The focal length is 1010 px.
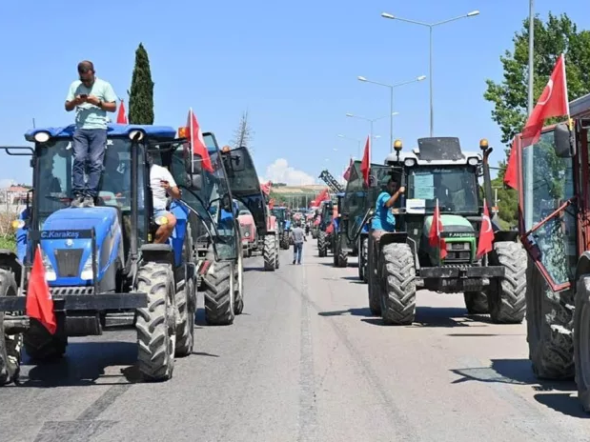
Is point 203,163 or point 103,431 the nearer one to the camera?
point 103,431

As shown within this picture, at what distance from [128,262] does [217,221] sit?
5.02 m

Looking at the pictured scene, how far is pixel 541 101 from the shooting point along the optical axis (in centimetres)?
886

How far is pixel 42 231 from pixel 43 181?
1416 millimetres

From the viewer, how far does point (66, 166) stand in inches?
428

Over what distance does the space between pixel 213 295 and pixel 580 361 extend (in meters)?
7.48

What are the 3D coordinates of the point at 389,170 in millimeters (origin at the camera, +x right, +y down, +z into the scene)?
(1556, -825, 16697)

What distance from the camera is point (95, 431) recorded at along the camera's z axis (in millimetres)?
7616

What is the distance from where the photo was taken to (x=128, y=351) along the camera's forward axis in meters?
12.3

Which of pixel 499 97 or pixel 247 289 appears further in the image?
pixel 499 97

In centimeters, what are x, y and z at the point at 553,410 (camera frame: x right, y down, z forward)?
(212, 155, 830)

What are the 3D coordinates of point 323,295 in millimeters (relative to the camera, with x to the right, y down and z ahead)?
(604, 1581, 21379)

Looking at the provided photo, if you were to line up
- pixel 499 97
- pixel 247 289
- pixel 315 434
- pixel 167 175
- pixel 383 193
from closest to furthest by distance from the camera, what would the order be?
1. pixel 315 434
2. pixel 167 175
3. pixel 383 193
4. pixel 247 289
5. pixel 499 97

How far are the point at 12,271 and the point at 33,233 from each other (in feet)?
1.40

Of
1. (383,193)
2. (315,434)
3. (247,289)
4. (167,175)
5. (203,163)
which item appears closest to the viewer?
(315,434)

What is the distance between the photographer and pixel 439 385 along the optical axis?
9649 millimetres

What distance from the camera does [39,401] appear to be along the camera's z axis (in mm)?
8893

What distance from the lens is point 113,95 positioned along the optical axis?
35.4ft

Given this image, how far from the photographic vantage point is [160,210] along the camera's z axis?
11.3 metres

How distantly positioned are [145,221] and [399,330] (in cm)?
498

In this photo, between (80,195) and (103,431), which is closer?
(103,431)

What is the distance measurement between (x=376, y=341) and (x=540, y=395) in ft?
13.9

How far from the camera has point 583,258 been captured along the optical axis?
8.20m
